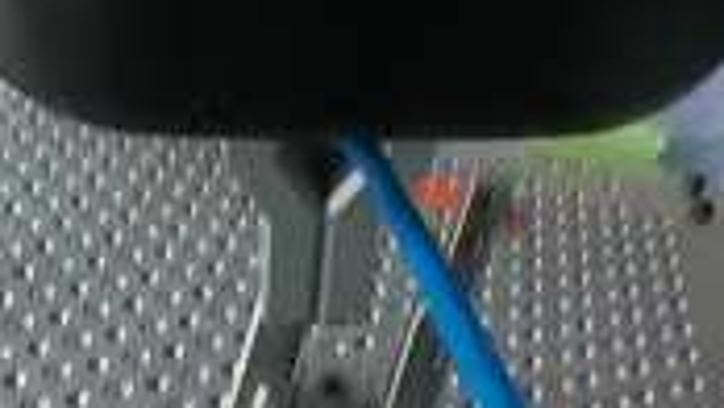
Q1. In this picture, how far from the camera is the spot at pixel <676, 330>?
a) 0.356 m b) 0.514 m
A1. b

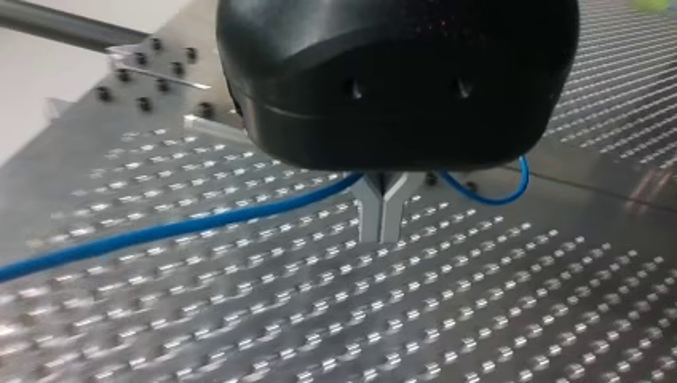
Q2. In this picture, how far from the camera is the spot at pixel <629, 219>?
a) 0.374 m b) 0.084 m c) 0.178 m
A2. a

